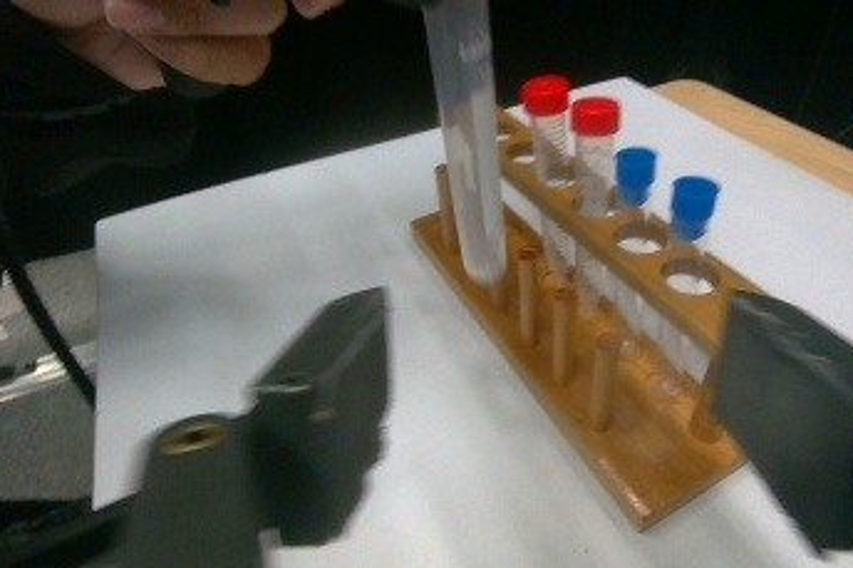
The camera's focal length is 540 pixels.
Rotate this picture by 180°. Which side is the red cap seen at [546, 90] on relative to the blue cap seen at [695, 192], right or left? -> Right
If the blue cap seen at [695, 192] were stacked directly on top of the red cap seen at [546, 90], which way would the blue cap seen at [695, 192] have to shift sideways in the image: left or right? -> Left
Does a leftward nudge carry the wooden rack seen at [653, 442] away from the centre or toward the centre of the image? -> Toward the centre
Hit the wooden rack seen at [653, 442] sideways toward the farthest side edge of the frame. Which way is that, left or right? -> Left
